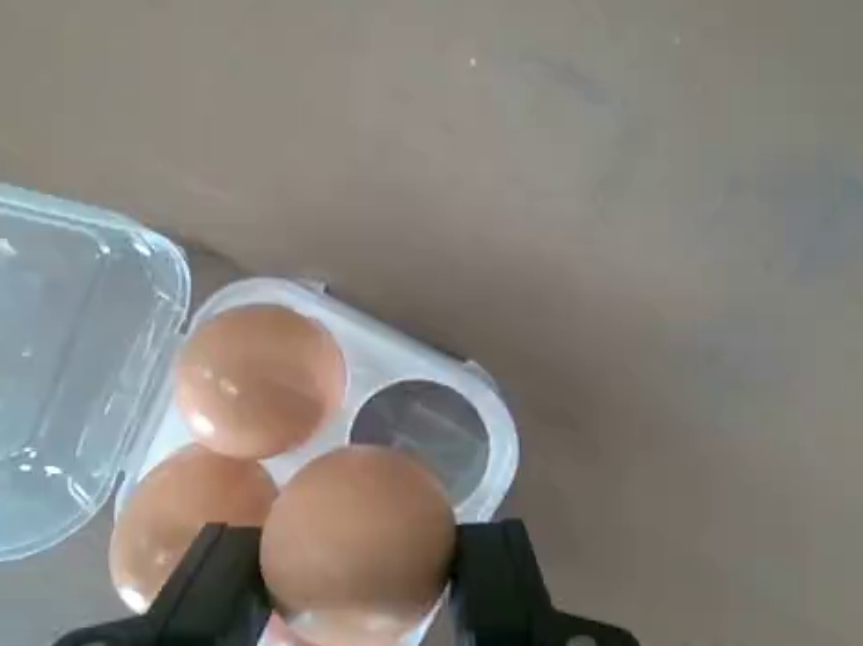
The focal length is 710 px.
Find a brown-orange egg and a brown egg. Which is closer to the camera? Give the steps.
Brown-orange egg: pixel (357, 538), depth ≈ 12.3 cm
Brown egg: pixel (259, 369), depth ≈ 18.3 cm
Comparison: 12.3 < 18.3
Closer: brown-orange egg
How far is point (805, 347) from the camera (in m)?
0.221
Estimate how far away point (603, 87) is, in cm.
21.6
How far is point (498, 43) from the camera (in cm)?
21.7
